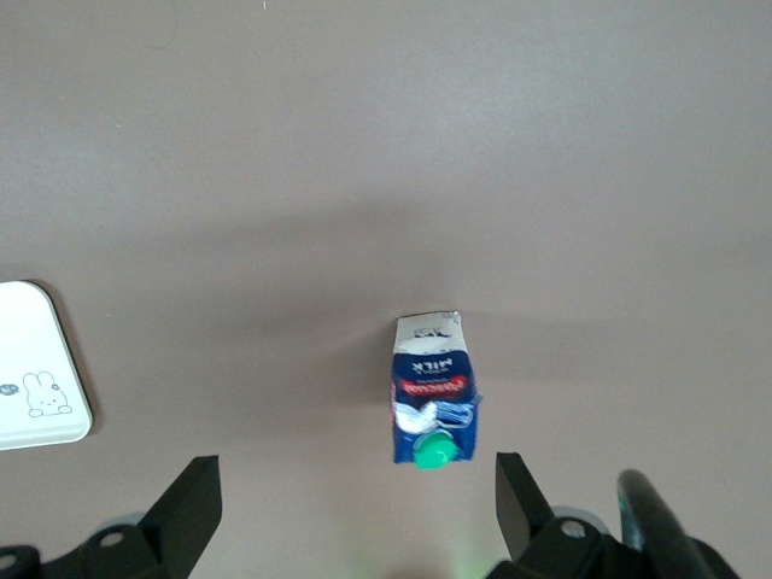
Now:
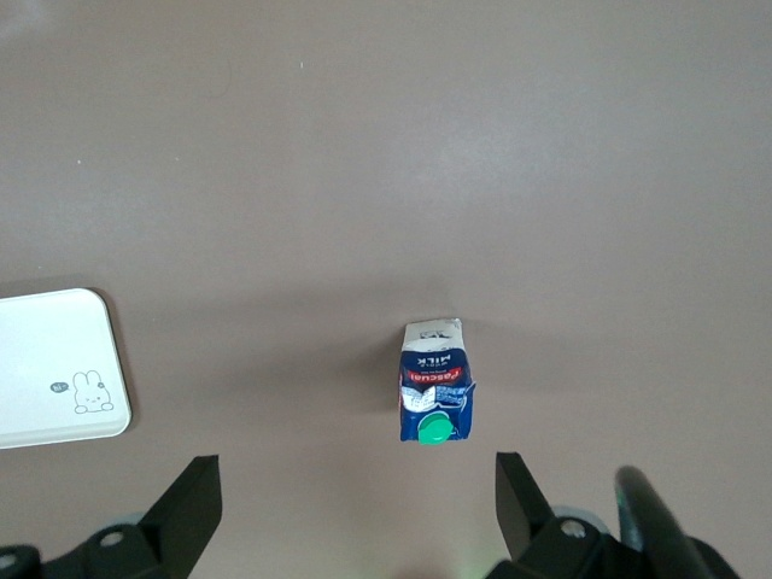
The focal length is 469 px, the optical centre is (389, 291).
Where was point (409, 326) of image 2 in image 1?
[401, 321]
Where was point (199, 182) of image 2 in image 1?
[148, 154]
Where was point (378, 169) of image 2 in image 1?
[361, 137]
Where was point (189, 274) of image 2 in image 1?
[145, 263]
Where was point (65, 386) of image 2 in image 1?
[15, 388]
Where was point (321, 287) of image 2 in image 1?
[298, 276]
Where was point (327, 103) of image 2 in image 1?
[297, 54]
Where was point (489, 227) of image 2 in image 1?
[493, 205]
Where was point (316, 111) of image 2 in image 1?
[284, 65]
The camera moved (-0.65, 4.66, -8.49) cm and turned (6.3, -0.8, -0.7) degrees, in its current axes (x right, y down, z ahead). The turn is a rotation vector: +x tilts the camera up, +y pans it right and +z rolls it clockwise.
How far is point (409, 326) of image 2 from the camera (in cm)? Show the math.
Match in image 1: (401, 321)
Lens distortion: small
Corrected for the turn = (401, 321) rotated by (-6.3, 0.8, 0.7) degrees = (407, 374)
Shift in y = 374 - 326 = 48 px
Pixels from centre = 374 - 291 = 83 px
Depth = (focal length × move down - pixels from centre × move ahead) / shift = (469 × 4.66 - 83 × (-8.49)) / 48 = (2185.54 - (-704.67)) / 48 = 2890.21 / 48 = 60.2 cm
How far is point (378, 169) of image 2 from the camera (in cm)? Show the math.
Match in image 1: (361, 137)
Lens distortion: small
Corrected for the turn = (361, 137) rotated by (-6.3, 0.8, 0.7) degrees = (370, 192)
Shift in y = 192 - 169 = 23 px
Pixels from centre = 192 - 291 = -99 px
Depth = (focal length × move down - pixels from centre × move ahead) / shift = (469 × 4.66 - (-99) × (-8.49)) / 23 = (2185.54 - 840.51) / 23 = 1345.03 / 23 = 58.5 cm
